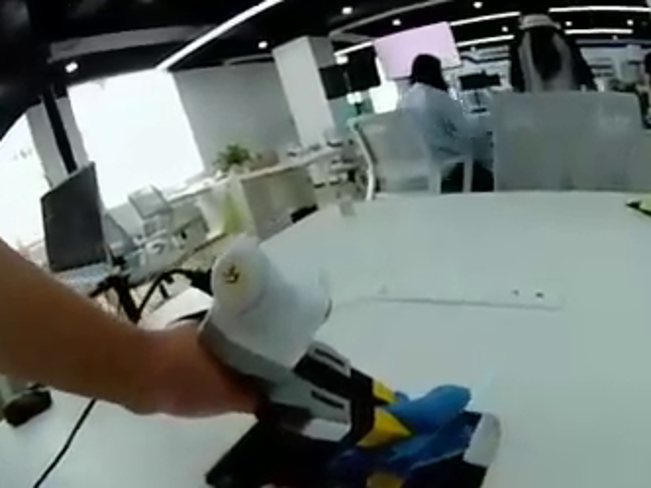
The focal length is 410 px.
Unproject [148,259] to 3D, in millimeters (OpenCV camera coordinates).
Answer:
(-1645, 103, 3618)

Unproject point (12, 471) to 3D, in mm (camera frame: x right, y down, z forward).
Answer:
(-417, 283, 369)

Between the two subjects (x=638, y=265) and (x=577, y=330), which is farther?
(x=638, y=265)

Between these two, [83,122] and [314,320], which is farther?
[83,122]

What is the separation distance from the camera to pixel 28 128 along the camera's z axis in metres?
3.740

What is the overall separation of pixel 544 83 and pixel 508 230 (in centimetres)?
179.5

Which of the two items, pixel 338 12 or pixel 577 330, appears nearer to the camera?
pixel 577 330

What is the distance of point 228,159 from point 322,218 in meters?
3.933

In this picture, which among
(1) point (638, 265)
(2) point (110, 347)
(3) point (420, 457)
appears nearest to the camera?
(2) point (110, 347)

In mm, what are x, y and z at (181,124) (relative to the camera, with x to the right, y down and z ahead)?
(-1975, -1773, 5482)

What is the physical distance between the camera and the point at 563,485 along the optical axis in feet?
0.740

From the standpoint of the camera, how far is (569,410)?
0.965 ft

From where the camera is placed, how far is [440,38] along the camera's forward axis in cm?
274.5

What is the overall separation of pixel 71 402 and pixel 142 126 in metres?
5.251

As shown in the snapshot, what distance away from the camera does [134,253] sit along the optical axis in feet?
11.876

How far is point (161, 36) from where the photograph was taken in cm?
446.5

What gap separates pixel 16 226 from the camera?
358.5 centimetres

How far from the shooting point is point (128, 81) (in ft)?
15.929

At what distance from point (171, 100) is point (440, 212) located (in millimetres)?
5407

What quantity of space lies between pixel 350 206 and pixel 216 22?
4691 millimetres

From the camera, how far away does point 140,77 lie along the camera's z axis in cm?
500.1

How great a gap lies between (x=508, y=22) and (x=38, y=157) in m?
7.100

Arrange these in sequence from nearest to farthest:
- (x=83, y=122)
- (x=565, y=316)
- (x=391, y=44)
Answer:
(x=565, y=316), (x=391, y=44), (x=83, y=122)
